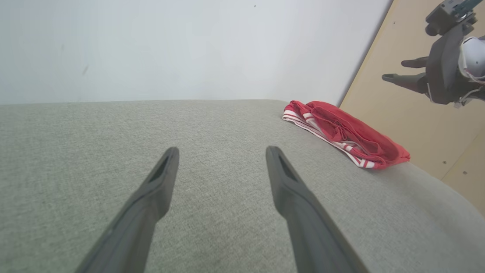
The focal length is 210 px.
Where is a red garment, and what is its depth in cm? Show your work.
Position in the image: (369, 147)
Endpoints: (290, 102), (394, 164)
Size in pixels = sqrt((394 - 290)**2 + (164 - 102)**2) = 121 px
True size ~ 18.2 cm
Depth = focal length * true size / size in pixels = 210 * 18.2 / 121 = 31.6 cm
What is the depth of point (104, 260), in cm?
5.8
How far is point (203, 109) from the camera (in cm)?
32.8
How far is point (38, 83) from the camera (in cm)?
34.7
